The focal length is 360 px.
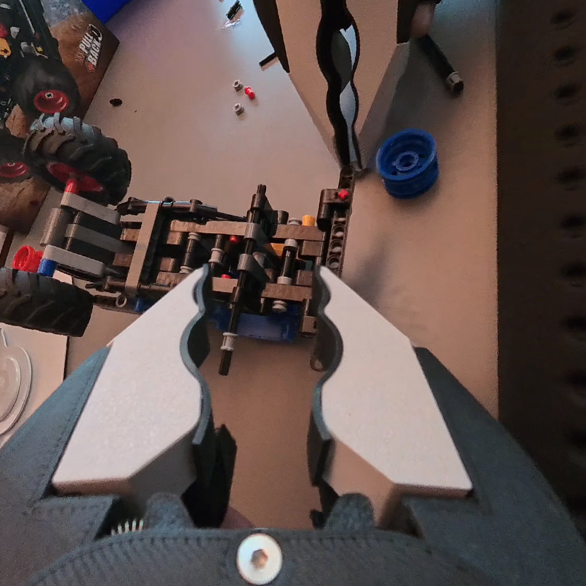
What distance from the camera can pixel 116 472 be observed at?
0.196 feet

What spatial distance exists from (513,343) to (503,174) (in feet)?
0.277

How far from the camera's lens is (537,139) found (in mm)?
180

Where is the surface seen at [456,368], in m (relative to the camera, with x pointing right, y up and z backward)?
(0.077, -0.038, -0.179)

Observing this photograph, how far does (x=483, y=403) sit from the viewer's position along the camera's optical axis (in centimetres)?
17.0

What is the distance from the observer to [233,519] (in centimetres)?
19.7

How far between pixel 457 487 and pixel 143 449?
56 mm

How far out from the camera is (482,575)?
5.2cm

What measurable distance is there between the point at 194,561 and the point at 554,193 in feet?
0.626

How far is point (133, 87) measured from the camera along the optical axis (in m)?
0.392

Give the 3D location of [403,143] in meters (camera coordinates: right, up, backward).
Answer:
(0.060, 0.082, -0.211)

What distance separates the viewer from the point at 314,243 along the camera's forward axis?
0.183 meters

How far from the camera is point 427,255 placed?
0.202 metres

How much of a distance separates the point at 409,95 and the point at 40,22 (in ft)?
1.276

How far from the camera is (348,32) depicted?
0.916 ft

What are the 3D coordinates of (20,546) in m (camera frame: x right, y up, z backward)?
(-0.041, -0.038, -0.049)
